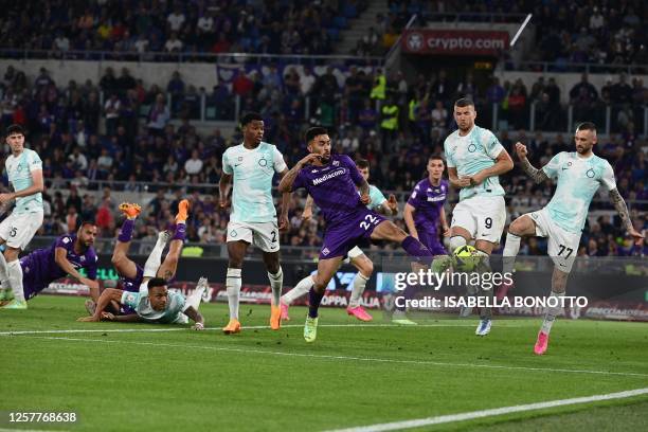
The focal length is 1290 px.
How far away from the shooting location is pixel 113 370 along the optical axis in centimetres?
1199

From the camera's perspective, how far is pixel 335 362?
13445 millimetres

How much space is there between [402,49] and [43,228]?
1265 cm

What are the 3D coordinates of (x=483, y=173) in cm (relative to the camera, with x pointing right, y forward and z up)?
(215, 1734, 58)

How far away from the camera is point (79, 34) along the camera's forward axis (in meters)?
44.7

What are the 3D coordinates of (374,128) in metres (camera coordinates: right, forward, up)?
(1.49, 38.12, 2.59)

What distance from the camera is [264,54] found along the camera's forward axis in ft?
136

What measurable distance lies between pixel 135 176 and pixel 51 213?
10.2ft

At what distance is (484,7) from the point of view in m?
41.2

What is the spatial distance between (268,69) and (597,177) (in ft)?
82.4

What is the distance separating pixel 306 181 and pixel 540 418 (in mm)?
6852

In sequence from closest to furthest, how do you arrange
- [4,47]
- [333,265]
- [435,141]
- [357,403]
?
[357,403], [333,265], [435,141], [4,47]

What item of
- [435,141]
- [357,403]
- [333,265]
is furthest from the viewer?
[435,141]

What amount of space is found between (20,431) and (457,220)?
1009 cm

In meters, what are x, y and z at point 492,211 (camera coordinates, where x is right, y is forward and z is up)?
(2.34, 17.81, 0.07)

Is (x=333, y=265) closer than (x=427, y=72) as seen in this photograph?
Yes

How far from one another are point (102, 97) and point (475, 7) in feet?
40.7

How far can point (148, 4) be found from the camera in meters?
44.6

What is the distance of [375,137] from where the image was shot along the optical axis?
122ft

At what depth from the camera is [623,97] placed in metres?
36.2

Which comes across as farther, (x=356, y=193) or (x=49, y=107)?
(x=49, y=107)

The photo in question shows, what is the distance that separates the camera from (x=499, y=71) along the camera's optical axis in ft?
128

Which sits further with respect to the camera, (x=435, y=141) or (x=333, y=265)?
(x=435, y=141)
